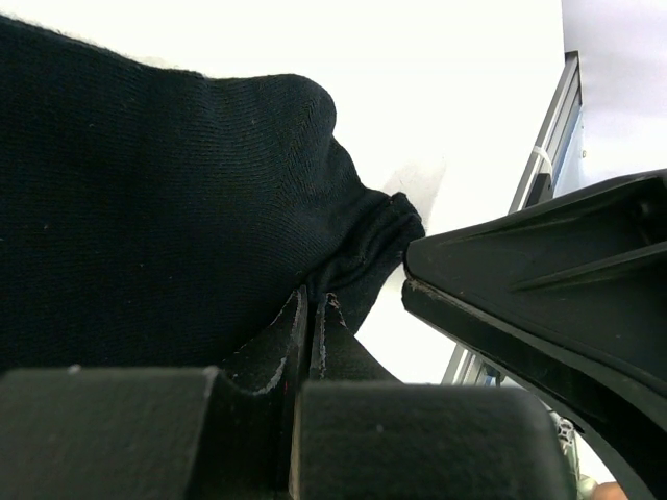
Which has the larger distance to the camera, pixel (170,283) or pixel (449,380)? pixel (449,380)
Give the depth of pixel (469,458) relative to the camera. (in centimeters) Leave out the unit. 3.0
the depth at pixel (137,338) in centimeters? Leave out the unit. 10.8
How far off is pixel (193,116) from whoever took this picture in centimeters? Leave out the unit. 11.0
What's the depth of pixel (90,328) in this frame in centimeters? Leave out the unit. 10.0
